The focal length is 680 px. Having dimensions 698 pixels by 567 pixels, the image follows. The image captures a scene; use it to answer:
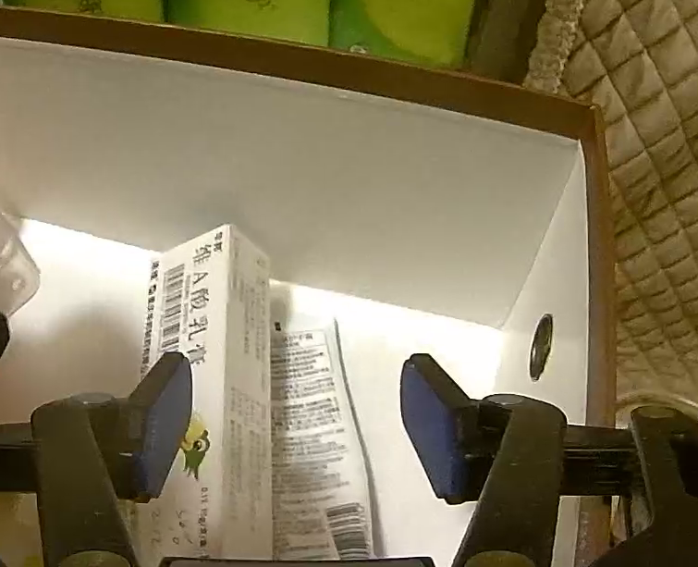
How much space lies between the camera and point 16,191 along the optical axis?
0.273 metres

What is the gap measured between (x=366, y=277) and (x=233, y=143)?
3.04 inches

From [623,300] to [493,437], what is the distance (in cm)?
51.0

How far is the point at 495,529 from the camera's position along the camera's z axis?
0.225 feet

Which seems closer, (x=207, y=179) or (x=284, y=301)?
(x=207, y=179)

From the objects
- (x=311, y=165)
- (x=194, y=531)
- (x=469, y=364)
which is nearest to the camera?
(x=194, y=531)

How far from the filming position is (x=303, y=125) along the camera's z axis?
8.22 inches

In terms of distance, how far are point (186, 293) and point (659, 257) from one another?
16.52 inches

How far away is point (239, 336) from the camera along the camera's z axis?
22.5 cm

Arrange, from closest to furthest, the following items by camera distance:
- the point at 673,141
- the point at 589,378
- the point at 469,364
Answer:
the point at 589,378, the point at 469,364, the point at 673,141

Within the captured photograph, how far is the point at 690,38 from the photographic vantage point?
372 millimetres

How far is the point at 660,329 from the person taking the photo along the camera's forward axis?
23.39 inches

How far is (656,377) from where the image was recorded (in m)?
0.630

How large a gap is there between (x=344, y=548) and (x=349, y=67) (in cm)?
14.4

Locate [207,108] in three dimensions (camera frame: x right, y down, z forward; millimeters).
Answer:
(-45, -55, 211)

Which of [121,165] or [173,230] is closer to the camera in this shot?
[121,165]

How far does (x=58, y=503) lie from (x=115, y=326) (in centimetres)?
20.5

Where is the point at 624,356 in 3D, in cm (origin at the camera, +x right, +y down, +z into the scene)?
(26.3, 7.4, 62.6)

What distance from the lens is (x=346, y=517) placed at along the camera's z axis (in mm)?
214

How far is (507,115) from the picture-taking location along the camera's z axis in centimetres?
19.0

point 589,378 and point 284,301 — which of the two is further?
point 284,301

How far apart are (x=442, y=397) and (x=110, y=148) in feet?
0.571

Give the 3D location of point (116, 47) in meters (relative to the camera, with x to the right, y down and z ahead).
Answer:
(-0.072, -0.072, 0.198)
